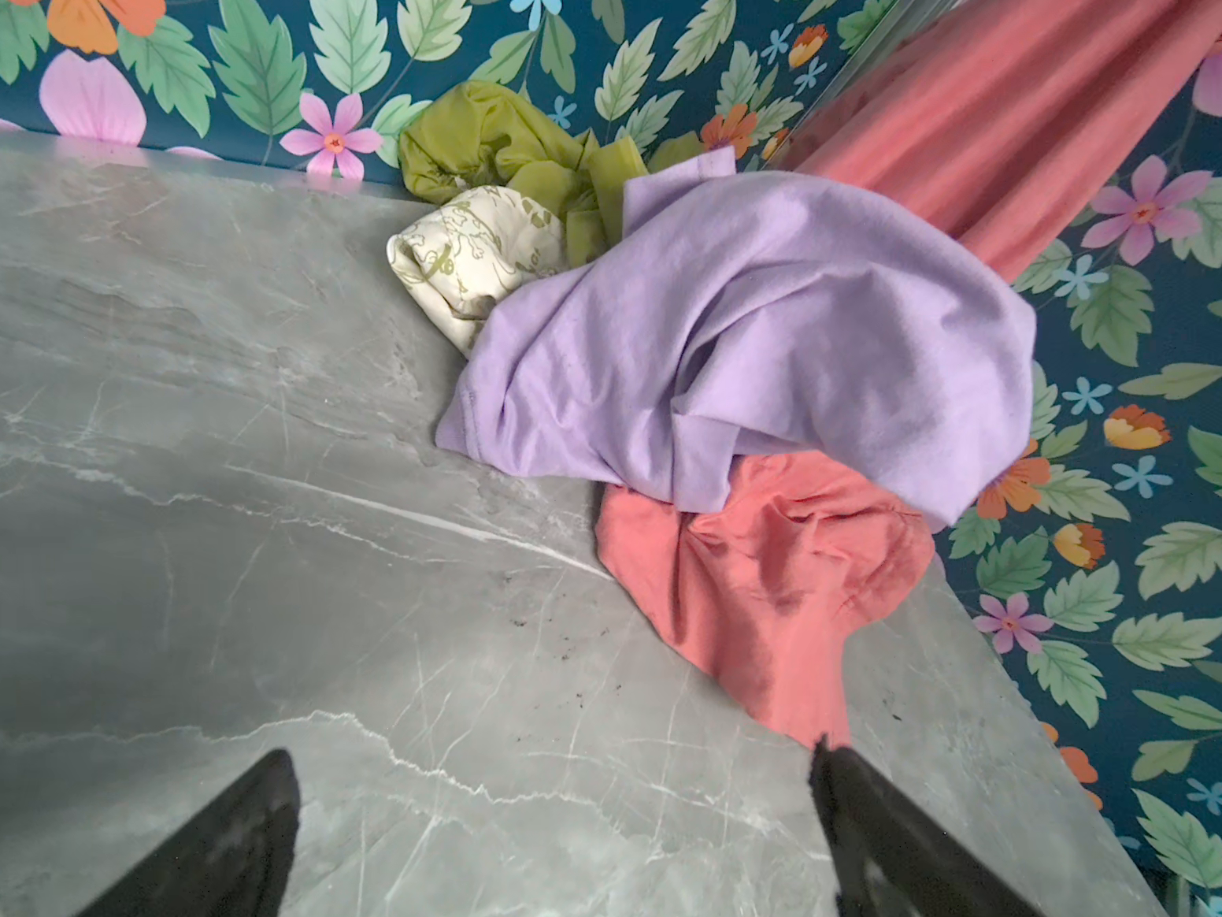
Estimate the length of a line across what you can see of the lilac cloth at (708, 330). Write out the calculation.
Actual size ≈ 22.9 cm
Edges: (516, 290), (1032, 399)
Size in pixels = √((1032 - 516)² + (399 - 290)²) = 527 px
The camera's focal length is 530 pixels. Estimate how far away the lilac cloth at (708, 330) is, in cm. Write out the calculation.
Depth = focal length · actual size / size in pixels = 530 · 22.9 / 527 = 23.0 cm
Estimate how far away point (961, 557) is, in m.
0.54
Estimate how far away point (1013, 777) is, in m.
0.41
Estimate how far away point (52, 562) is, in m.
0.19
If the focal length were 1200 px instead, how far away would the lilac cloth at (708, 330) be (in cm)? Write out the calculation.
Depth = focal length · actual size / size in pixels = 1200 · 22.9 / 527 = 52.1 cm
